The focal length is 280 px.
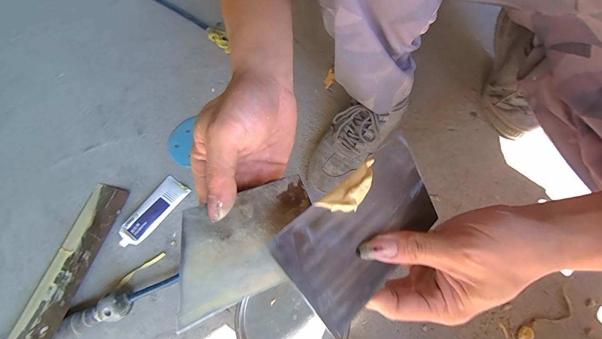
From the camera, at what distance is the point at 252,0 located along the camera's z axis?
0.25 meters

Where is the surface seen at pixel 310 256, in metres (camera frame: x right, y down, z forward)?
(0.006, 0.058, 0.186)

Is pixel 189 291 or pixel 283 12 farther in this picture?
pixel 283 12

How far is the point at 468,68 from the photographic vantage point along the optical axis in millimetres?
571

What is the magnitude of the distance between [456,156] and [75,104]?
0.80 m

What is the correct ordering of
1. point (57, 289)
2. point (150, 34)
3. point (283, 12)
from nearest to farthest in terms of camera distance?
point (283, 12) < point (57, 289) < point (150, 34)

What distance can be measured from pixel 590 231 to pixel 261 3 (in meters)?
0.30

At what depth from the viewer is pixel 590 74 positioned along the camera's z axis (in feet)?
0.97

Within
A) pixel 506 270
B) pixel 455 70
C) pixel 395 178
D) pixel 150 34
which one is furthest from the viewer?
pixel 150 34

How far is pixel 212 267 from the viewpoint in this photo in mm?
190

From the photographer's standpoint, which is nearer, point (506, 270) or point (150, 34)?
point (506, 270)

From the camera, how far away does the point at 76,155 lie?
57.9 cm

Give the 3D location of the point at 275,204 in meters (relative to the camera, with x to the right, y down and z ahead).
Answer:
(-0.020, 0.028, 0.223)

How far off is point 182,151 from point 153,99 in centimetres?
15.5

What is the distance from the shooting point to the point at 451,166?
525 millimetres

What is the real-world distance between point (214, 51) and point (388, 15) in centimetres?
50.5

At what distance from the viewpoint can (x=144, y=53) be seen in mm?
659

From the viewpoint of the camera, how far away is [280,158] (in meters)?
0.25

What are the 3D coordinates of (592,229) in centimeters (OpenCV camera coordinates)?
(18.7, 3.8, 17.9)

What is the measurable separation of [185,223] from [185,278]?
36 millimetres

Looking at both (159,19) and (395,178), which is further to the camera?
(159,19)

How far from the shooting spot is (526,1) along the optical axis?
316 millimetres

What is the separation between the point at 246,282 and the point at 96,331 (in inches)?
17.52
